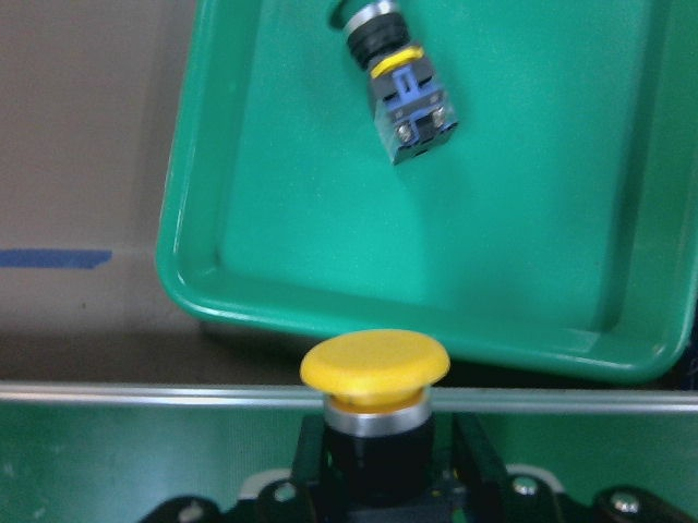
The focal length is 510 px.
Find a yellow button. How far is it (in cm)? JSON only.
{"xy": [372, 371], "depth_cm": 13.5}
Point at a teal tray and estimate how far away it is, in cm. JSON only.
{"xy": [531, 244], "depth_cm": 25.8}
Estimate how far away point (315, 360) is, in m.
0.145
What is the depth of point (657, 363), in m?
0.232
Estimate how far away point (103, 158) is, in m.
0.265
